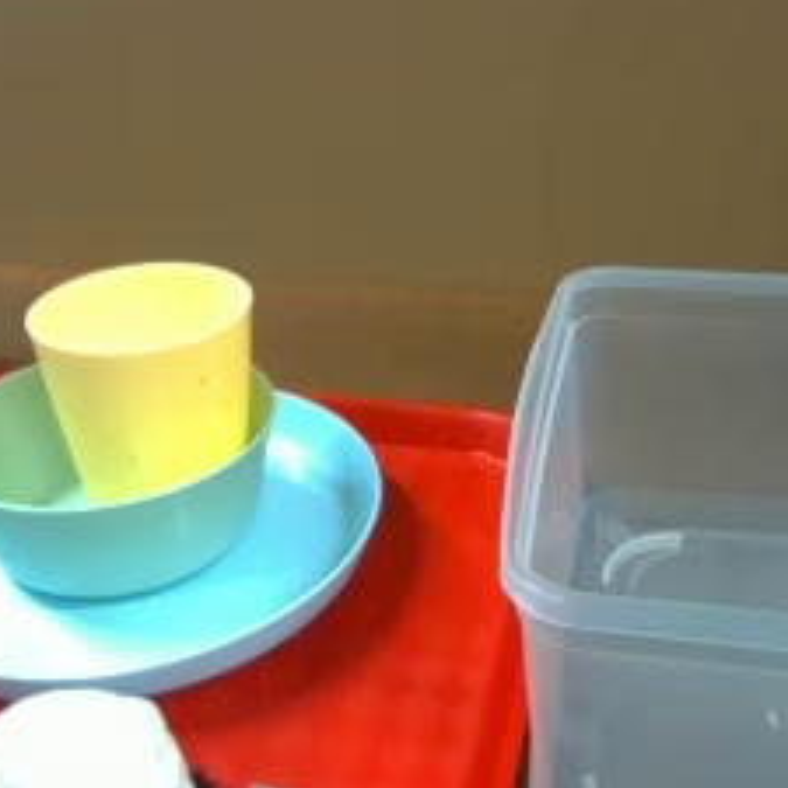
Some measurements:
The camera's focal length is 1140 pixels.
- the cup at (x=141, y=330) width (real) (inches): 3
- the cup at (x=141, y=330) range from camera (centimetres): 39
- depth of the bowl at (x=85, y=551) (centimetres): 36
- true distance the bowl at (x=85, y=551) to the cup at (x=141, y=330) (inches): 3
